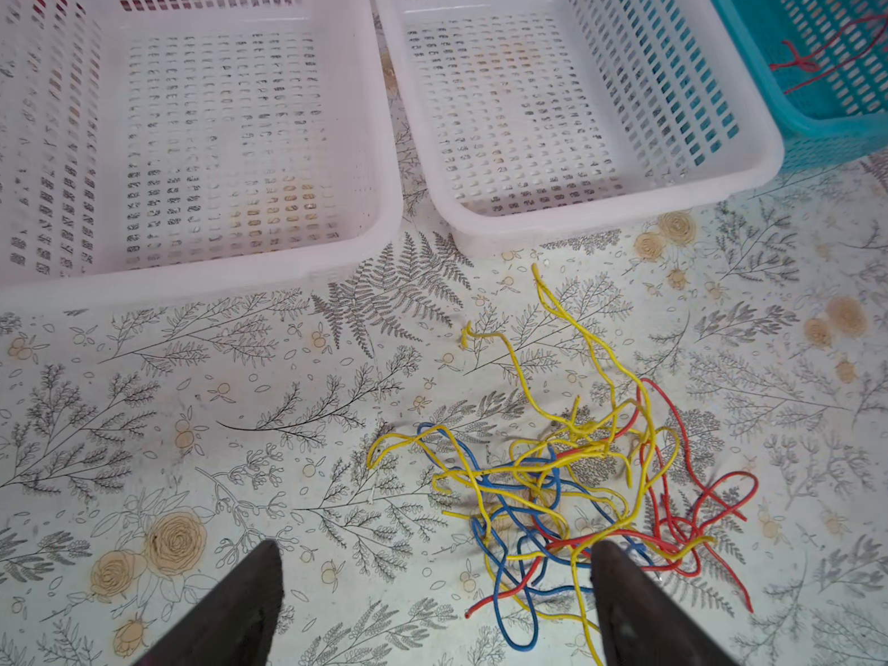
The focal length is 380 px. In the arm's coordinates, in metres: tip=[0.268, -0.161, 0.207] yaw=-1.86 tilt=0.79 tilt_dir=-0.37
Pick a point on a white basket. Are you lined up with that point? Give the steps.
White basket: pixel (588, 114)
Spot straight below the gripper: (413, 507)
Error right in the picture ≈ 0.177 m
Error up in the picture ≈ 0.357 m
Picture right, in the arm's axes = (cos(yaw), sin(yaw)) = (cos(-1.86), sin(-1.86)) = (-0.285, -0.958)
Picture up, in the arm's axes = (-sin(yaw), cos(yaw)) = (0.958, -0.285)
Move = error right × picture right + error up × picture up = 0.177 × (-0.285, -0.958) + 0.357 × (0.958, -0.285) = (0.292, -0.271) m
New position = tip + move = (0.268, -0.161) + (0.292, -0.271) = (0.560, -0.432) m
Length of the move = √(0.292² + (-0.271)²) = 0.398 m
Lined up (within 0.02 m)? 0.398 ≥ 0.02, so no
